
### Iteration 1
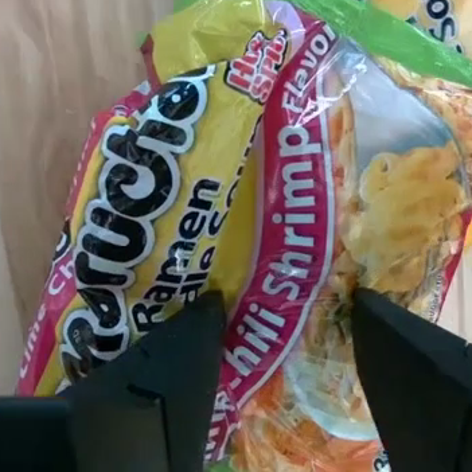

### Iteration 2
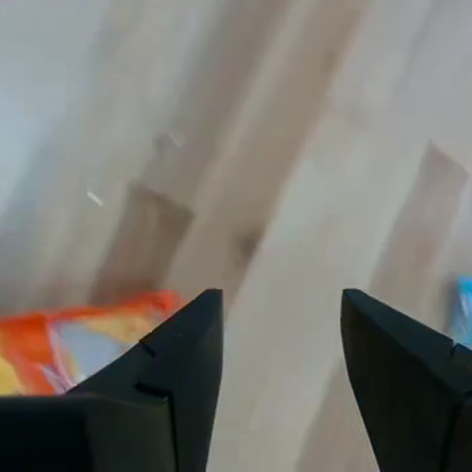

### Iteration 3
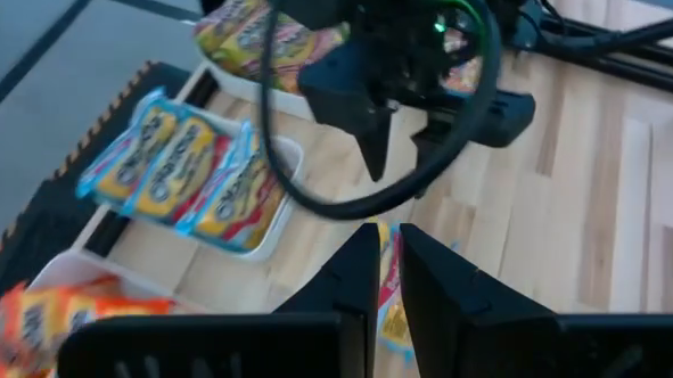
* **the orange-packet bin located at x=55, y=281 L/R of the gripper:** Left.
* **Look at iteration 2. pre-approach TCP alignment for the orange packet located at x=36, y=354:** 10 centimetres to the left, then 6 centimetres down.
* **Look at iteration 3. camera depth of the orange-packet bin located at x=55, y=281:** 35 centimetres.
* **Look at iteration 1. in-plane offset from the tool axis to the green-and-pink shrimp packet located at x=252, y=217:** 1 centimetre to the left, then 2 centimetres up.
